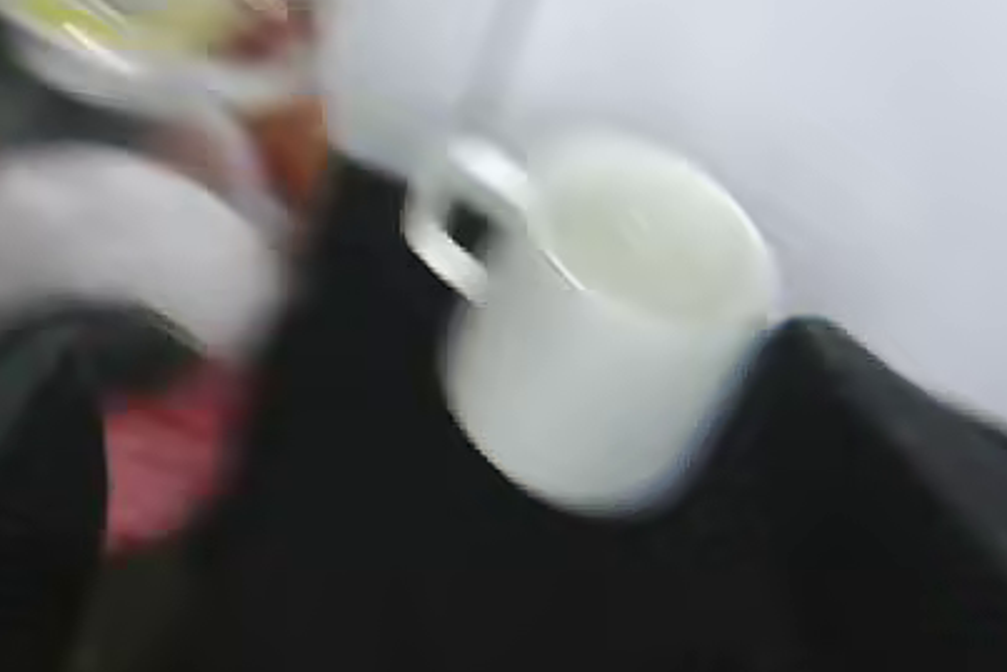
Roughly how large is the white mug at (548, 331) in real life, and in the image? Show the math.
Actual span: about 12.6 cm
Opposite edges: (482, 454), (651, 142)
Span in pixels = sqrt((651 - 482)^2 + (454 - 142)^2) = 355 px
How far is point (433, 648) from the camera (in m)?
0.334
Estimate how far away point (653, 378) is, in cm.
36.3
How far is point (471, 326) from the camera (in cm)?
40.9
